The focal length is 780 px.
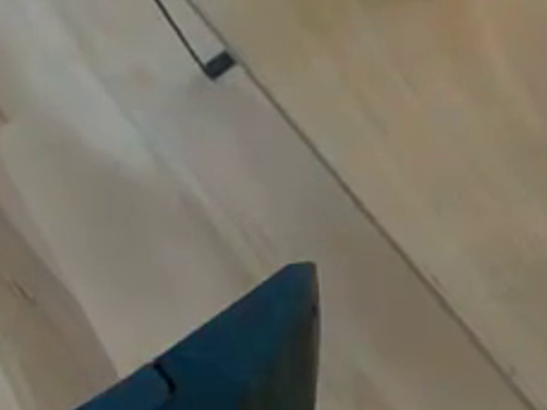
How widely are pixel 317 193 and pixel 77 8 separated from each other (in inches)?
8.01

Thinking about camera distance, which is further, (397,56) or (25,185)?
(25,185)

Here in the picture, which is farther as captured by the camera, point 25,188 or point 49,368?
point 25,188

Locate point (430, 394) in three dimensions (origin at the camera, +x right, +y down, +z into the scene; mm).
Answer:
(65, 78, 318)

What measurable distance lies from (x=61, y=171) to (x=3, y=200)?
33mm

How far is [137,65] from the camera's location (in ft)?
1.45

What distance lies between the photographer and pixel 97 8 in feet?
1.55

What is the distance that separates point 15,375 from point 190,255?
3.71 inches

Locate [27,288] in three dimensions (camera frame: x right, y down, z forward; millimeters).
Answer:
(-116, 40, 400)

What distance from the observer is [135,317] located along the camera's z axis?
0.38 m

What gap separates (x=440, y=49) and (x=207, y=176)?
0.673ft

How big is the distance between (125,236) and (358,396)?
0.14 meters

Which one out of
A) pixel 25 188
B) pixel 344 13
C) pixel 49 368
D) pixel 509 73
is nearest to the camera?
pixel 509 73

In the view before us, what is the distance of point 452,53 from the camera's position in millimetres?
208

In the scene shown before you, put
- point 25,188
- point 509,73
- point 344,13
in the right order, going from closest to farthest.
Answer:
point 509,73, point 344,13, point 25,188

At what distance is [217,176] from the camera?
1.298 ft

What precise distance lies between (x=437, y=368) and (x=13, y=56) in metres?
0.31

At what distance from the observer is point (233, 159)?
1.305 feet

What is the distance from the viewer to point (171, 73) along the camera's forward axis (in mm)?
434

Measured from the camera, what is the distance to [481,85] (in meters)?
0.20

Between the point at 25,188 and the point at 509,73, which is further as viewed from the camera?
the point at 25,188

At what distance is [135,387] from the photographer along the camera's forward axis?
0.242 ft

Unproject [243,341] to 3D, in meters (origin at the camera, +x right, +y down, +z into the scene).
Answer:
(-0.003, 0.014, 0.082)
